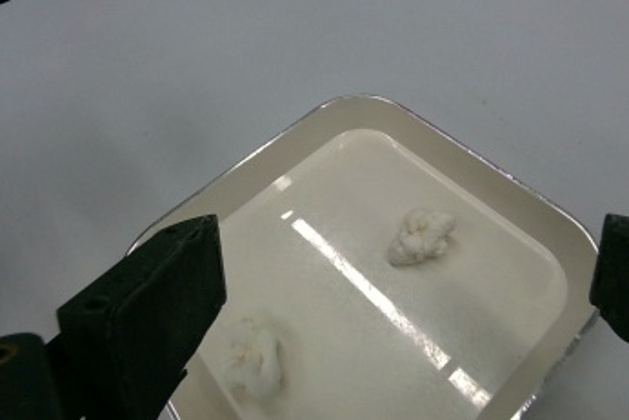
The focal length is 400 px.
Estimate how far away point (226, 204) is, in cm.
18.6
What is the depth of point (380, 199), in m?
0.184
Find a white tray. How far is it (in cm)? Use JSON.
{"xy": [433, 340], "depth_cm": 14.6}
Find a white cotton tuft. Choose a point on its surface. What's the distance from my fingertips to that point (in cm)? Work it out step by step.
Where the fingertips would meet: pixel (401, 224), depth ≈ 11.2 cm
White cotton tuft: pixel (420, 242), depth ≈ 15.6 cm
Forward = object depth - fingertip depth = 15.6 - 11.2 = 4.4 cm
Right of the fingertips ≈ 1.1 cm
Down from the fingertips ≈ 1.0 cm
Total distance = √(forward² + right² + down²) = √(4.4² + 1.1² + 1.0²) = 4.6 cm
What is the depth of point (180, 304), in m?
0.073
